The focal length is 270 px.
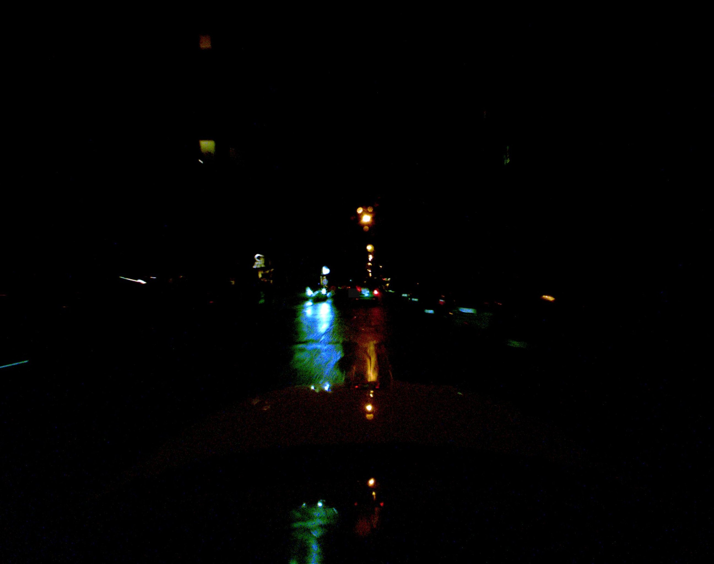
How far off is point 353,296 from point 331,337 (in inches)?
451

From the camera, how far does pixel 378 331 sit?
8.76m

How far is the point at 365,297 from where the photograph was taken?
19029 mm

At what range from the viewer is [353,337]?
25.6ft

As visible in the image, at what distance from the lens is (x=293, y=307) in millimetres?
17398

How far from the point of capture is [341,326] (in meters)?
9.67

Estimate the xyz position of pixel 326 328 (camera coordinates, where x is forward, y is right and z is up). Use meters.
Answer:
(9.21, -1.22, -1.65)

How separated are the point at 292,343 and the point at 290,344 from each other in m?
0.11

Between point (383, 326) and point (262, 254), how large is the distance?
12.2m

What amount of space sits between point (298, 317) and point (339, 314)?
2291mm

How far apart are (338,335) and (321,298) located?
1781 centimetres

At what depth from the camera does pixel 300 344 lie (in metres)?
7.23

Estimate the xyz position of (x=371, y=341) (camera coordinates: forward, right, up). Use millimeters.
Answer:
(7564, 272, -1704)

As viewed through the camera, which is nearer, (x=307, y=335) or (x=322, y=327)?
(x=307, y=335)

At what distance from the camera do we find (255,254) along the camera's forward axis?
18654mm

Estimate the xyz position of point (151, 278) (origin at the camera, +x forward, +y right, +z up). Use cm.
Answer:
(1607, -1270, 10)

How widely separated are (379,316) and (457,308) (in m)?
5.75

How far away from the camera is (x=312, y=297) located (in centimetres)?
2556

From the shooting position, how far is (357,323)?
1042 cm
